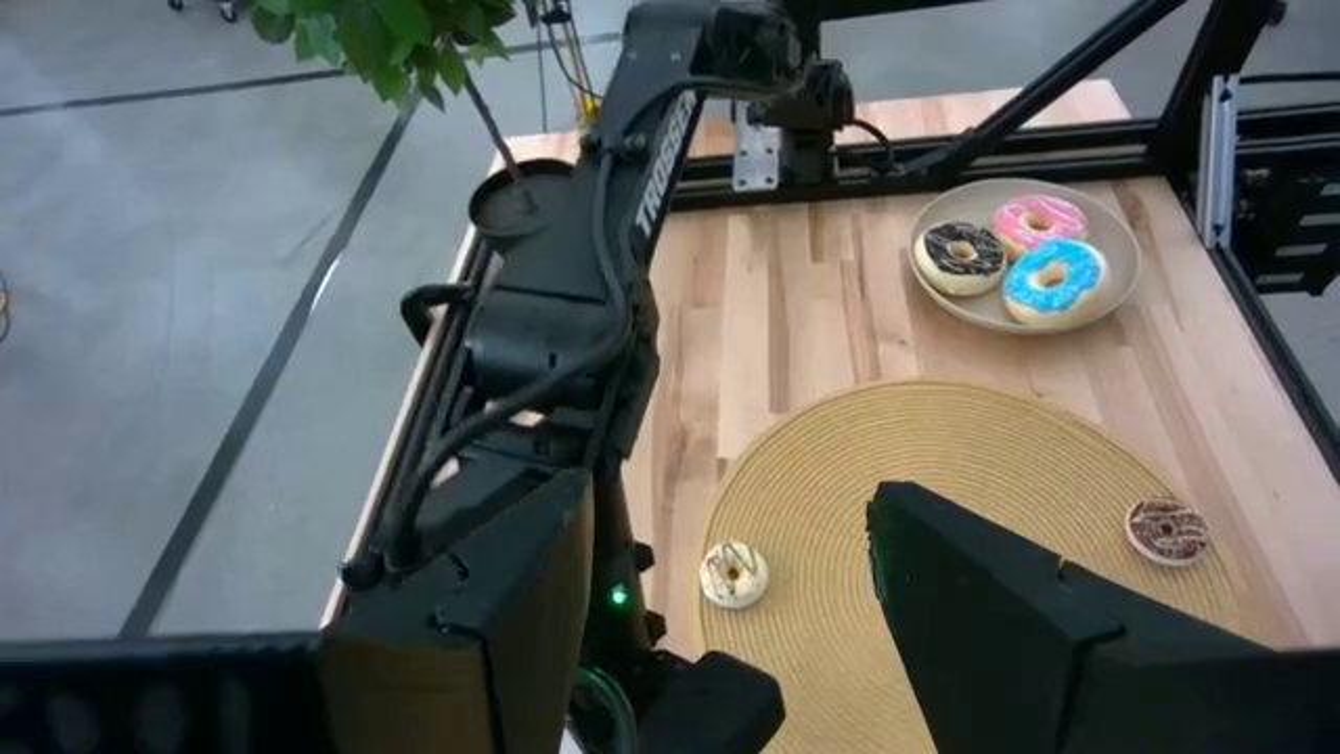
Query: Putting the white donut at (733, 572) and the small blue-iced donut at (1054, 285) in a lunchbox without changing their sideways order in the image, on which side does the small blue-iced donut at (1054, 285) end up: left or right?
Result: right
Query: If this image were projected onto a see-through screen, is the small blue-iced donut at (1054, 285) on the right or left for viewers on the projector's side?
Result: right
